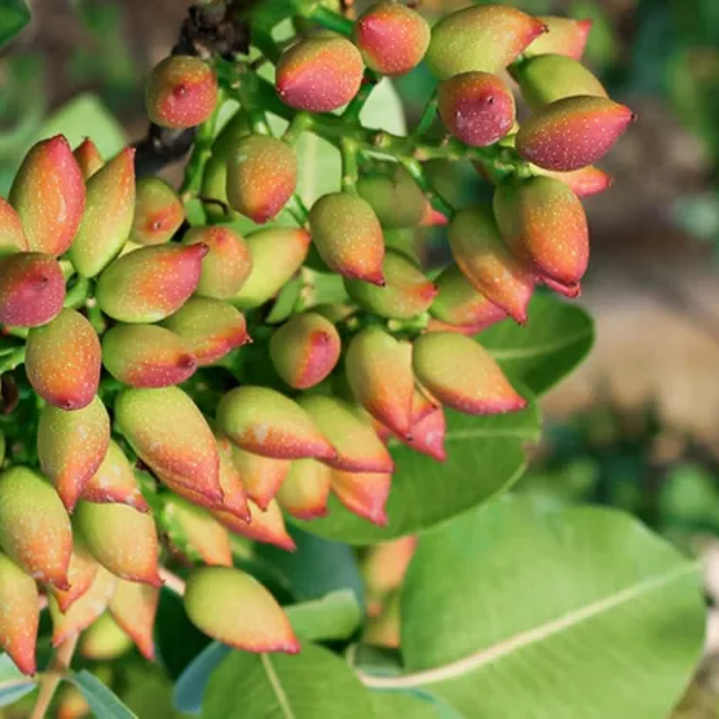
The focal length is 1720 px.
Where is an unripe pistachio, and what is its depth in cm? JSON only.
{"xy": [3, 604], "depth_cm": 26.6}
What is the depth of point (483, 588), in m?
0.358
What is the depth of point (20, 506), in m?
0.263
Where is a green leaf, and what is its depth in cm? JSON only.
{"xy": [443, 480], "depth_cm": 32.2}
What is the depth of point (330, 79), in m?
0.264
